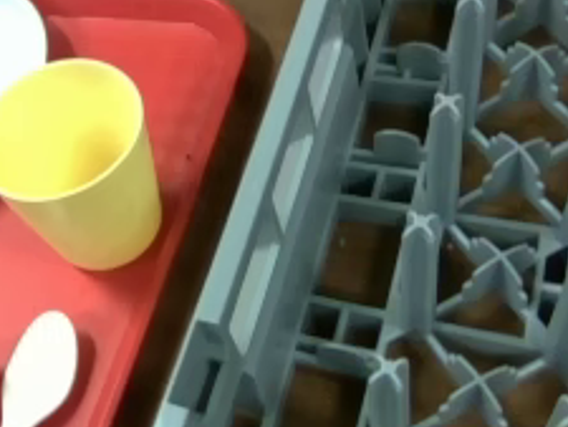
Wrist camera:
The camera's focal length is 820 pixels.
The photo places the point at x=321, y=216 at a depth of 36.6 cm.
Between the point at x=321, y=216 and the point at x=518, y=79, the distance is 11.2 cm.
The point at x=541, y=284 has a depth from the camera of 35.2 cm.
From where the picture was taken, the point at x=51, y=6 is about 49.5 cm away.
